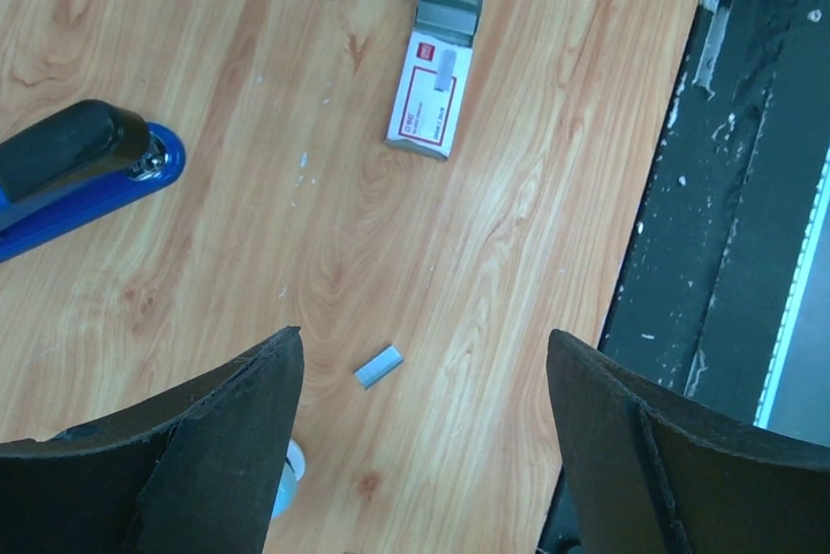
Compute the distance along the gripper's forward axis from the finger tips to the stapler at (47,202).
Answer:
10.2 cm
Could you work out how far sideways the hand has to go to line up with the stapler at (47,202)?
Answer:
left 18.7 cm
